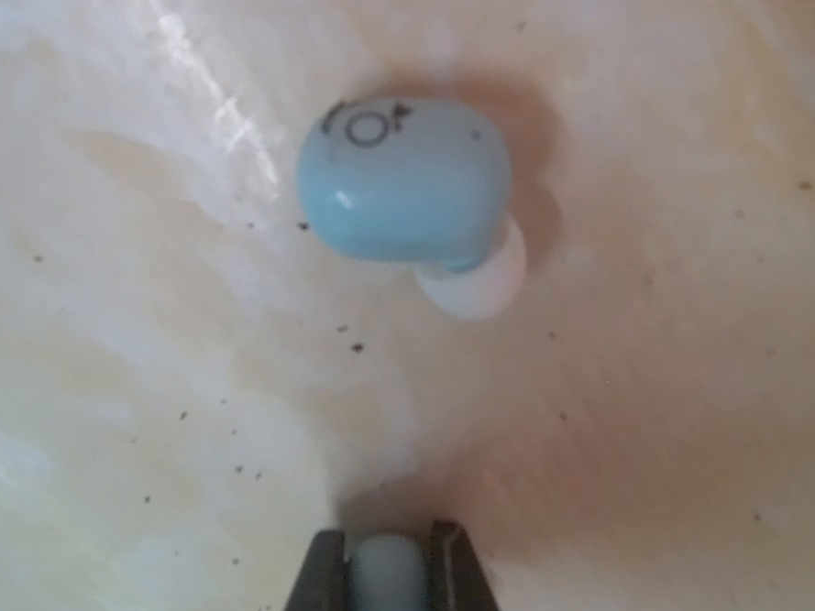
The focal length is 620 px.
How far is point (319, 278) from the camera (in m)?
0.079
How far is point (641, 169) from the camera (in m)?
0.069
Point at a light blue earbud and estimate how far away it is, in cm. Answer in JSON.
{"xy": [404, 168], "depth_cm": 5.8}
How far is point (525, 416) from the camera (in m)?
0.085
